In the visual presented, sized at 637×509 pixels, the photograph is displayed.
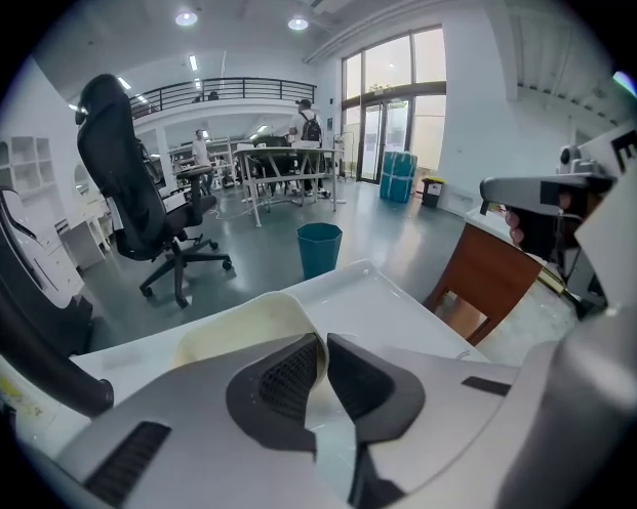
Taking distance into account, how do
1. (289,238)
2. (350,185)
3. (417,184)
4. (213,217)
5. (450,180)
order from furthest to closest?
(350,185) > (417,184) > (450,180) > (213,217) > (289,238)

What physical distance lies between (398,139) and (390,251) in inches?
146.33

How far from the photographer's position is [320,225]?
0.831 meters

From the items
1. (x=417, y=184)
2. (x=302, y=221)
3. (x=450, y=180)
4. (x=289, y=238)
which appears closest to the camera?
(x=289, y=238)

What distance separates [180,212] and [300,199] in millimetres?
2019

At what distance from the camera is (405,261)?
3.457 ft

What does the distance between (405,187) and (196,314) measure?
127.57 inches

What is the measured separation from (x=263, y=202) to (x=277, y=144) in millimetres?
906

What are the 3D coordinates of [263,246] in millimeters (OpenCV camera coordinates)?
(-440, -66, 1188)

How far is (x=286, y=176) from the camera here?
5.381ft

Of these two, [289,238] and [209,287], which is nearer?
[209,287]

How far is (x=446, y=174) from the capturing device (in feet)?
7.234

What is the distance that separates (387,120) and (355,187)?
2.109 metres

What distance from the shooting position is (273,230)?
1.428 meters

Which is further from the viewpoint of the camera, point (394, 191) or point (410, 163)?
point (394, 191)

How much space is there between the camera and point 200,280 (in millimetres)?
841

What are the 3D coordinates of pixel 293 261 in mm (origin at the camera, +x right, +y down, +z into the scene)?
(-164, 48, 1021)

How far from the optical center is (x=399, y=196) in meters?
2.580

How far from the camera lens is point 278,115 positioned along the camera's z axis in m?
4.085

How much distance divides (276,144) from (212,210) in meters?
1.409

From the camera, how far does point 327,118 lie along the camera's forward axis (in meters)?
4.227

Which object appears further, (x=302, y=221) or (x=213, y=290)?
(x=302, y=221)

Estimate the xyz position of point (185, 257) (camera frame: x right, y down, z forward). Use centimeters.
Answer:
(-83.8, 1.7, 79.6)
